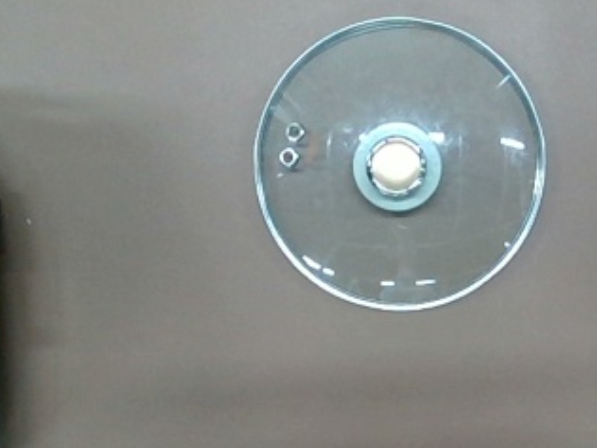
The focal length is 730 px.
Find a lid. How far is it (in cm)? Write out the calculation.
Position in the image: (401, 144)
Opposite edges: (400, 17), (400, 309)
Size in pixels = 309 − 17 = 292 px
Physical size ≈ 24.1 cm
Distance = focal length × physical size / size in pixels = 730 × 24.1 / 292 = 60.2 cm
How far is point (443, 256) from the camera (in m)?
0.620
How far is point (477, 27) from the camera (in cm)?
59.9
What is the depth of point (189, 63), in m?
0.602
